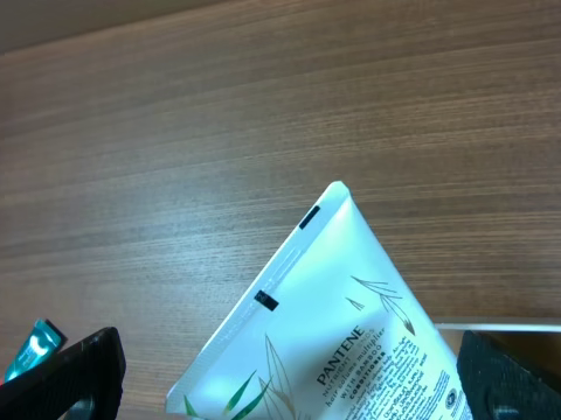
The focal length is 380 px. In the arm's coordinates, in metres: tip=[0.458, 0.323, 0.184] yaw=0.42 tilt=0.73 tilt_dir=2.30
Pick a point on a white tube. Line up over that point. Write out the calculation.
White tube: at (325, 350)
Where the gripper would land: (316, 341)
Gap right in the picture ~ 0.002 m
Gap up in the picture ~ -0.003 m
Picture right, in the arm's axes = (cos(yaw), sin(yaw)) = (cos(0.42), sin(0.42)) = (0.913, 0.408)
Picture up, in the arm's axes = (-sin(yaw), cos(yaw)) = (-0.408, 0.913)
Move = gap right * picture right + gap up * picture up = 0.002 * (0.913, 0.408) + (-0.003) * (-0.408, 0.913) = (0.003, -0.002) m
New position = tip + move = (0.458, 0.323) + (0.003, -0.002) = (0.461, 0.321) m
Length of the move = sqrt(0.003**2 + (-0.002)**2) = 0.004 m
Lined up already (within 0.02 m)? 0.004 < 0.02, so yes
